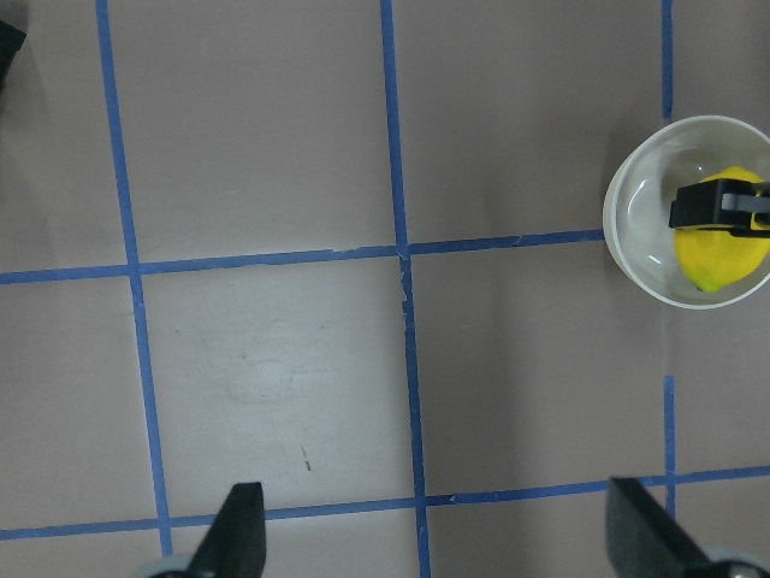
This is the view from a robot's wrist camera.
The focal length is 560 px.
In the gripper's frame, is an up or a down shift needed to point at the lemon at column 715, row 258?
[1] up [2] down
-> [1] up
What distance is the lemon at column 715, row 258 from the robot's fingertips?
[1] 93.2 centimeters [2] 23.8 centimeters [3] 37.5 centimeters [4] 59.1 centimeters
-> [3] 37.5 centimeters
